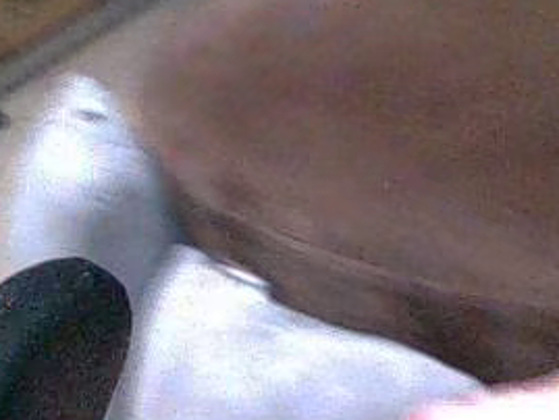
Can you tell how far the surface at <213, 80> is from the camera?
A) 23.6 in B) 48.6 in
A
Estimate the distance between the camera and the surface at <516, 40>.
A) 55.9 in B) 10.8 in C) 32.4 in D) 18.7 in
D
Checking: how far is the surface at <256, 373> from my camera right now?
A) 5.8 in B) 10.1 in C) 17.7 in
C
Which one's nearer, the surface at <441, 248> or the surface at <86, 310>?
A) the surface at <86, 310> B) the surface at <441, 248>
A
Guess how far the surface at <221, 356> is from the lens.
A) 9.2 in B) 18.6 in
B
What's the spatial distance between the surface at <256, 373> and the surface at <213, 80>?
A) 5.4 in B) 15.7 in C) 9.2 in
C
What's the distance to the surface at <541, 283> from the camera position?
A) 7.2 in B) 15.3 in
B
